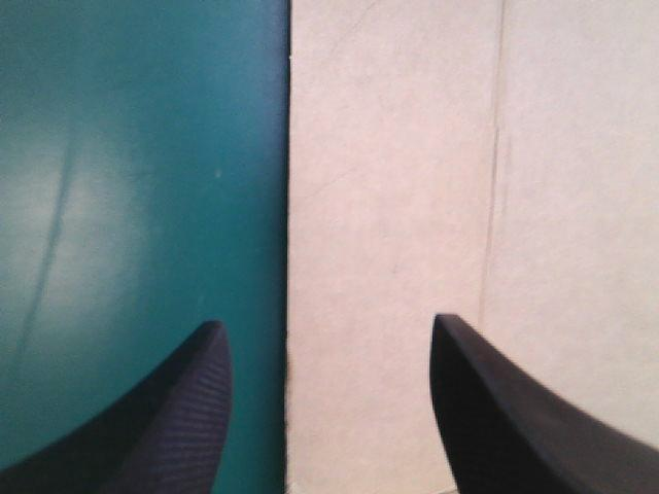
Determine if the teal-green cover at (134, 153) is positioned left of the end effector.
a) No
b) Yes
b
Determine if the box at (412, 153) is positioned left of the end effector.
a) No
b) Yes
a
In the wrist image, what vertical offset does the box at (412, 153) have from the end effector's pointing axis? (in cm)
Up: 1.6 cm.
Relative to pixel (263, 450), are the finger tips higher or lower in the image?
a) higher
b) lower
a
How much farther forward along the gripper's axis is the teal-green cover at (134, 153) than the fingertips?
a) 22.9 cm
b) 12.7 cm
b
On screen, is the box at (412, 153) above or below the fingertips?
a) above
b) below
a
